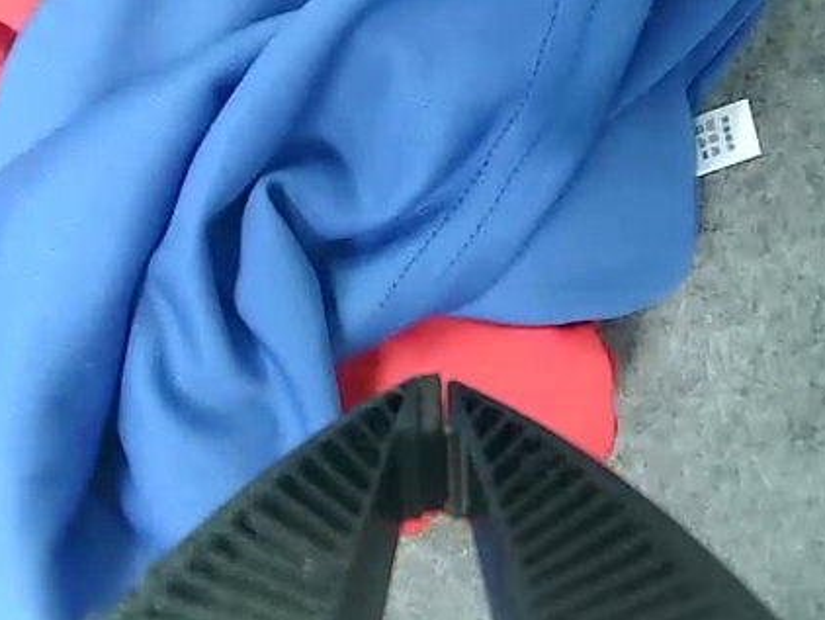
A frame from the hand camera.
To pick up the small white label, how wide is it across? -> Approximately 1.4 centimetres
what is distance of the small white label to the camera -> Approximately 20.5 centimetres
